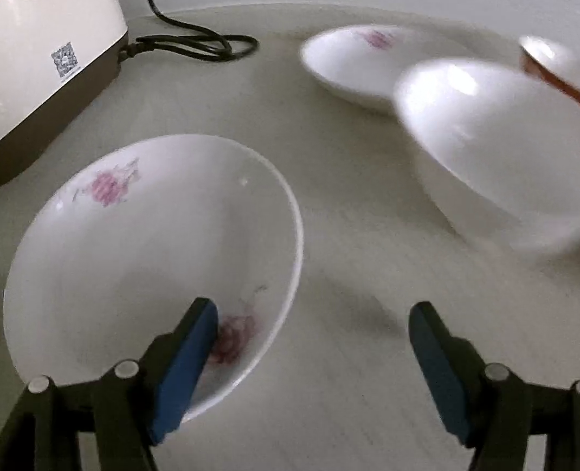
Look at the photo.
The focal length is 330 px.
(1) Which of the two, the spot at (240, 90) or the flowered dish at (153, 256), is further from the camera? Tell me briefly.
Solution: The spot at (240, 90) sits farther back.
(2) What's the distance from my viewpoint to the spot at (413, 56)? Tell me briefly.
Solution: It's roughly 26.9 centimetres from the lens.
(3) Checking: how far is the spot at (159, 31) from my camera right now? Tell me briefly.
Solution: About 34.5 centimetres.
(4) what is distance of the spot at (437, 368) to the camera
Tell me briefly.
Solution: Estimated at 8.2 centimetres.
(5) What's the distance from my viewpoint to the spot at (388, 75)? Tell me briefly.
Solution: About 24.4 centimetres.
